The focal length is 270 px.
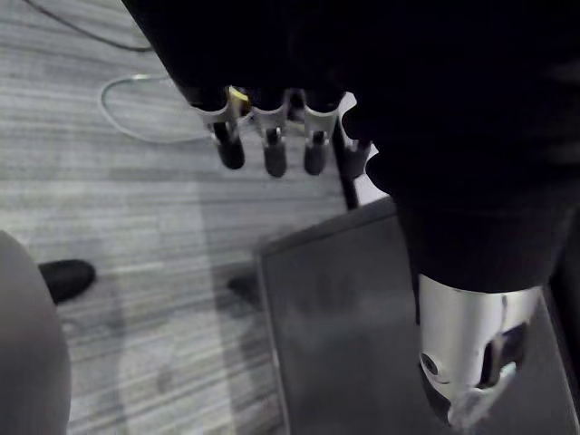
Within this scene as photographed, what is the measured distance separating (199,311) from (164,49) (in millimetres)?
570

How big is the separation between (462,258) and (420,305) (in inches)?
0.96

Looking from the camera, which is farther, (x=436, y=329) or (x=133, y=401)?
(x=133, y=401)

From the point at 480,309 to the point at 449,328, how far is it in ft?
0.035

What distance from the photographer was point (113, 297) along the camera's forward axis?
50.8cm

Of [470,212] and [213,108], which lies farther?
[213,108]

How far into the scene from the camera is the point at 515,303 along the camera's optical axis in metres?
0.068

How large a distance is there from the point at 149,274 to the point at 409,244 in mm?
576

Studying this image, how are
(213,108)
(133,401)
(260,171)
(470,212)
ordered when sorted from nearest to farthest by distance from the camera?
(470,212), (213,108), (133,401), (260,171)

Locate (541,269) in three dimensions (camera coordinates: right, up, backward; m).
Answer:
(0.057, -0.010, -0.064)

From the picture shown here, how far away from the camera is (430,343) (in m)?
0.084

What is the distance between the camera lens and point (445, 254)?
0.069 m

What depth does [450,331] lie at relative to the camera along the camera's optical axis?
77mm

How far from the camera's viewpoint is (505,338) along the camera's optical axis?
0.073m

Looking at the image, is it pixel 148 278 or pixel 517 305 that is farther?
pixel 148 278

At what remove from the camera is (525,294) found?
67 mm

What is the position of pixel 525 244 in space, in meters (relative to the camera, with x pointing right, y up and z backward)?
(0.051, -0.004, -0.061)

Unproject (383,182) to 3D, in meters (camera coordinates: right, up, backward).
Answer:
(0.022, 0.011, -0.071)

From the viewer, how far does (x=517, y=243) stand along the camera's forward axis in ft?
0.199

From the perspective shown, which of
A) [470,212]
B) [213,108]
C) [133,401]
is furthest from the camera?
[133,401]

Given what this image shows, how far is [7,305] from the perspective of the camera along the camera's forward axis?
13.7 cm
